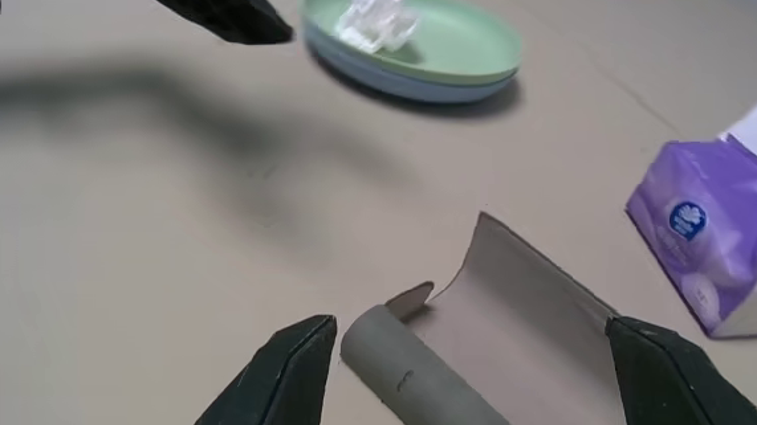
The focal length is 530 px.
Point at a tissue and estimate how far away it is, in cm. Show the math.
Pixel: (375, 24)
Opposite edges: (337, 23), (415, 13)
Size in the image = sqrt((415 - 337)**2 + (23 - 13)**2) = 79 px
Actual size ~ 6.3 cm
Depth = focal length * actual size / size in the image = 530 * 6.3 / 79 = 42.3 cm
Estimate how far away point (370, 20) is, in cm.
40.4
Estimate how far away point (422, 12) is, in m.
0.501
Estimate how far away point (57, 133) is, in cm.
28.5
